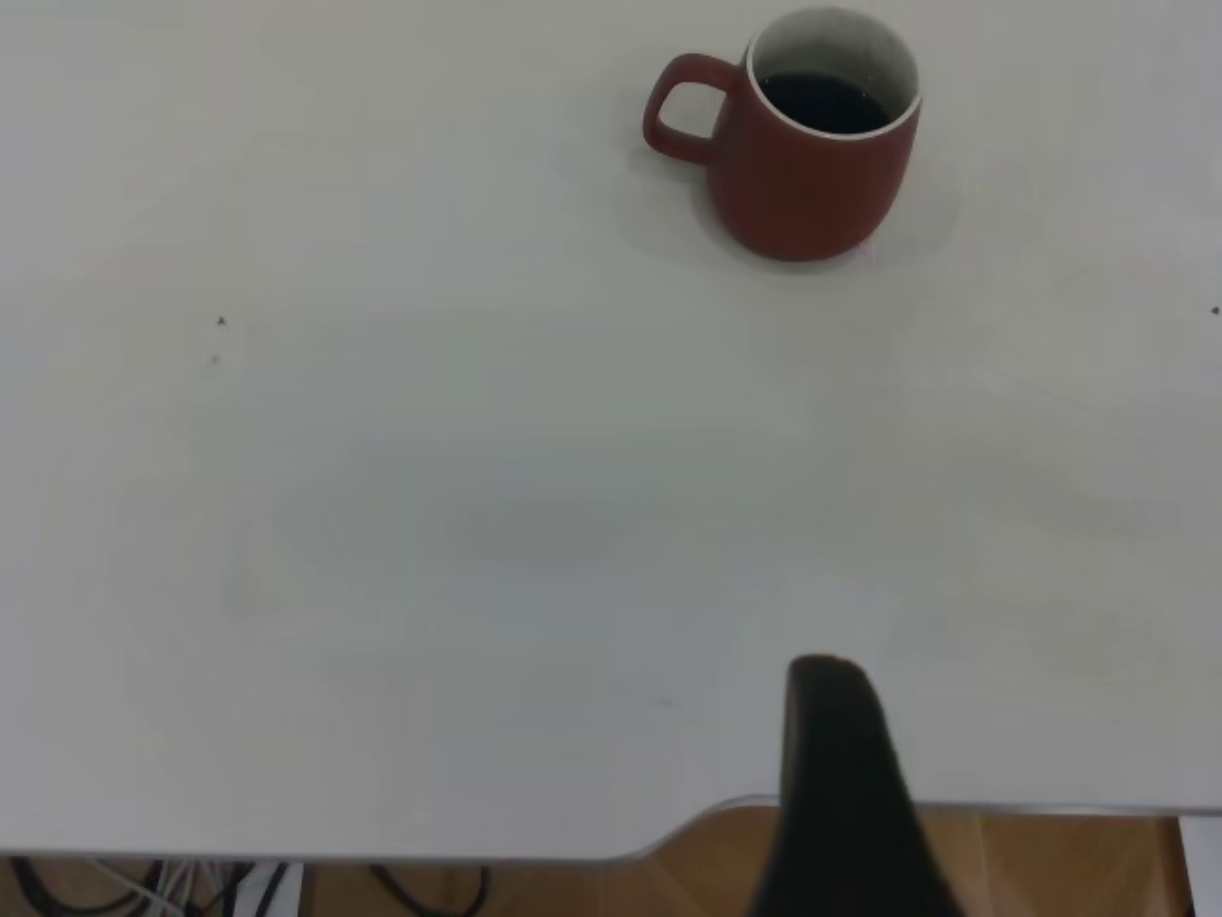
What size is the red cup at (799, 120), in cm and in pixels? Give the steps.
Real size ≈ 11.0 cm
Opposite edges: (715, 200), (893, 33)
Size in the image = √((893 - 715)² + (200 - 33)²) = 244 px
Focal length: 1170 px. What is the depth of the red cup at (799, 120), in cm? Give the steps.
Depth = focal length × real size / size in the image = 1170 × 11.0 / 244 = 52.7 cm
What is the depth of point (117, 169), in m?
0.589
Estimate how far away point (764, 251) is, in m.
0.585
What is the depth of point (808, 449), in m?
0.546
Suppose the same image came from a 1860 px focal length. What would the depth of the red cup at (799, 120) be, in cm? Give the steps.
Depth = focal length × real size / size in the image = 1860 × 11.0 / 244 = 83.9 cm
